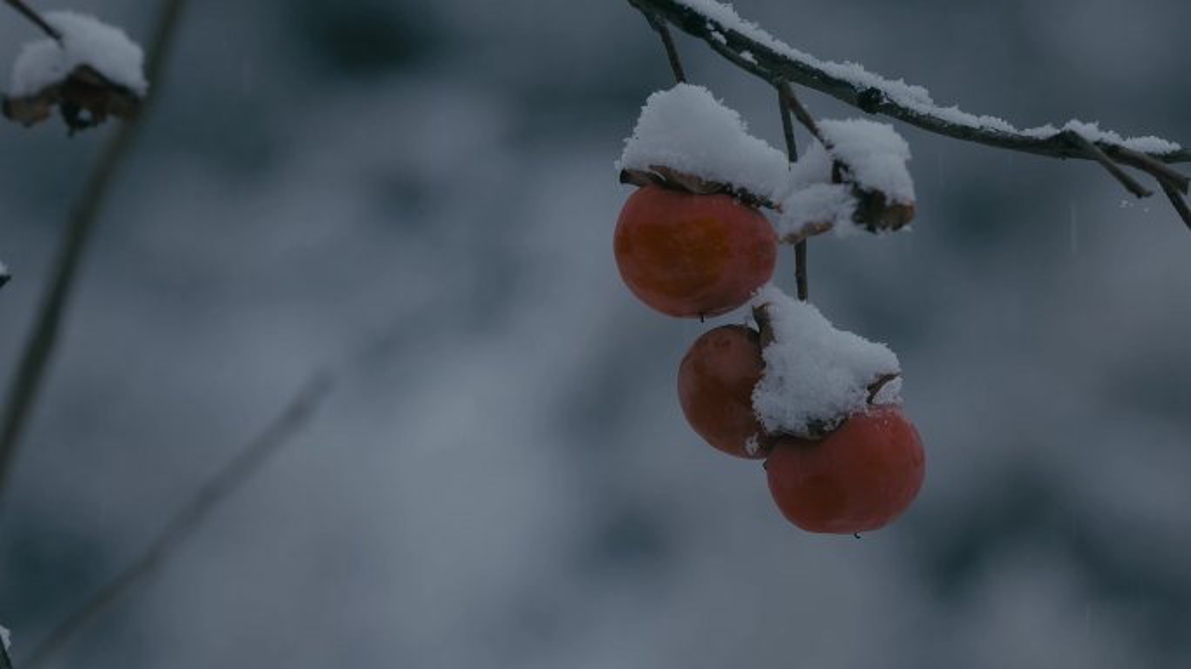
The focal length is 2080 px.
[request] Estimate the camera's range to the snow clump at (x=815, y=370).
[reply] Its depth is about 25.1 in.
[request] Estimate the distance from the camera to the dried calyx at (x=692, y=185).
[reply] I'd estimate 25.1 in.
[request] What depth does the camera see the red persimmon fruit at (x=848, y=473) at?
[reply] It's roughly 25.2 in from the lens.
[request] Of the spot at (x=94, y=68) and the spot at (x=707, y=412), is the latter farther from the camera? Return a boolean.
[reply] true
